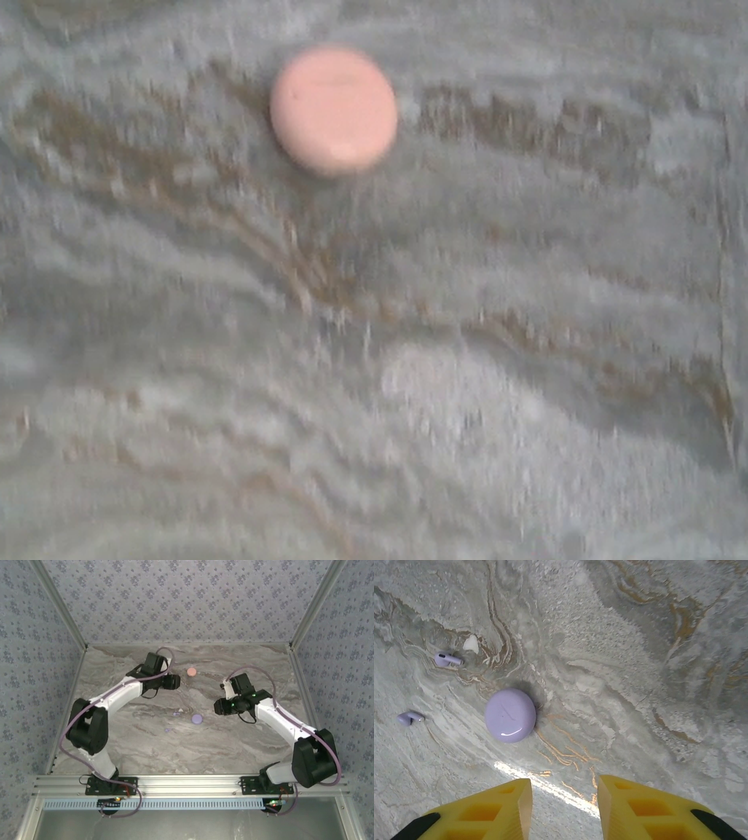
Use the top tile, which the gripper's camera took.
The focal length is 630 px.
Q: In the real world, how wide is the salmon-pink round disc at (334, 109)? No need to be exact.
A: The physical width of the salmon-pink round disc at (334, 109) comes out to 2 in.
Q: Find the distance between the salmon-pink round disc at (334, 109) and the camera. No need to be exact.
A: Seen from the camera, the salmon-pink round disc at (334, 109) lies at a depth of 9 in.
